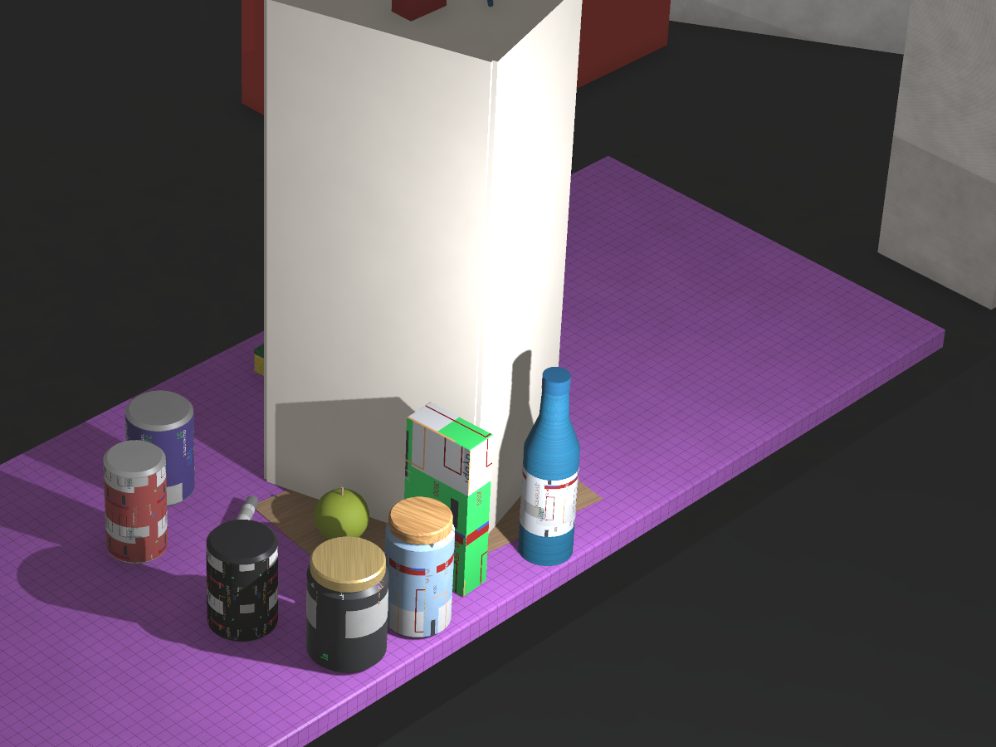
Give me the range from the camera to the can at 168,434. I need it in m. A rough figure will do. Digits only.
3.4
Distance of the box at 454,480 from the lens (m)? A rough figure will do. Digits only.
3.2
Please give distance of the box at 454,480 from the bottle at 549,476. I need it in m. A rough figure will do. Digits only.
0.1
Range to the bottle at 549,476 (m)? A rough figure will do. Digits only.
3.3
